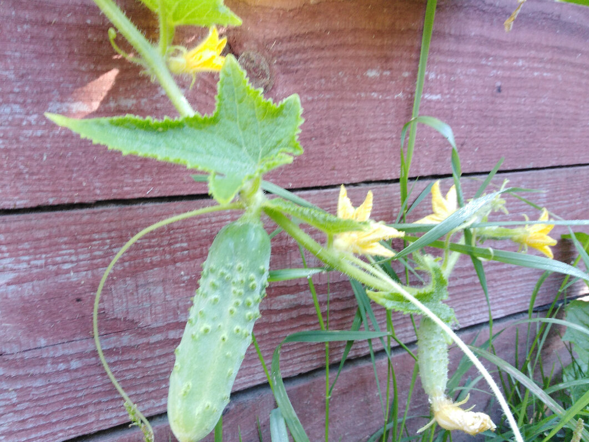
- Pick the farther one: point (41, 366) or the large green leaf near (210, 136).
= point (41, 366)
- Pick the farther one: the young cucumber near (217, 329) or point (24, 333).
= point (24, 333)
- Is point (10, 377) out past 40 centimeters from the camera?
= no
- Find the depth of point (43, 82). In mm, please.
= 235
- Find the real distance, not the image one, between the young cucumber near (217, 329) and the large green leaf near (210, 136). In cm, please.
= 7.2
